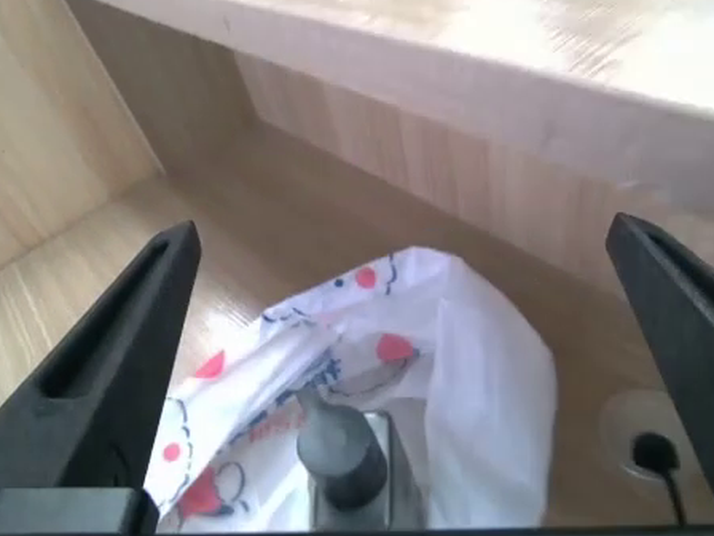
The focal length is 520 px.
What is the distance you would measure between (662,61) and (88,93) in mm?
593

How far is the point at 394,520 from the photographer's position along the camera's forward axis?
0.748 feet

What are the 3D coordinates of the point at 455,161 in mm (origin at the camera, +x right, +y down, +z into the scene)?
(83, -89, 433)

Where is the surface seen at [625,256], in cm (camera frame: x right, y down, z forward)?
(6.2, -0.3, 11.8)

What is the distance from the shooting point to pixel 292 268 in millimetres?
486

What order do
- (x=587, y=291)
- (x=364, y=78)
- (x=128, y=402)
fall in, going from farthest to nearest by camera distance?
1. (x=587, y=291)
2. (x=364, y=78)
3. (x=128, y=402)

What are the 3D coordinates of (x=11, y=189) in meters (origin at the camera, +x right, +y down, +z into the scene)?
(-0.372, -0.086, 0.557)

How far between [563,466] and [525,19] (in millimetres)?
270

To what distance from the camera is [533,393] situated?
290 millimetres

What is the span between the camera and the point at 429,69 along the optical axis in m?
0.14

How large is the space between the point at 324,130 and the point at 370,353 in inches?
11.42

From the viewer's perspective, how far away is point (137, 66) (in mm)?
557

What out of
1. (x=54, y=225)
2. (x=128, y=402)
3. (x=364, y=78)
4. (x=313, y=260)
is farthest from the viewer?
(x=54, y=225)

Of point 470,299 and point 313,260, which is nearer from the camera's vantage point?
point 470,299

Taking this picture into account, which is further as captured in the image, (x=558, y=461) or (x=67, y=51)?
(x=67, y=51)

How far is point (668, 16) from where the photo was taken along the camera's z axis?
11.9 cm

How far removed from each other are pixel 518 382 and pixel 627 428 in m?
0.09

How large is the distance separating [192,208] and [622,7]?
0.53 meters

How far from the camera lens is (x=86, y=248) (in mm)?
577

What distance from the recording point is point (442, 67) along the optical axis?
0.455 feet

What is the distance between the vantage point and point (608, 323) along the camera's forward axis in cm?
38.3

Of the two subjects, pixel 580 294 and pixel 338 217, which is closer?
pixel 580 294

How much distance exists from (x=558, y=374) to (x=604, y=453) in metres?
0.06
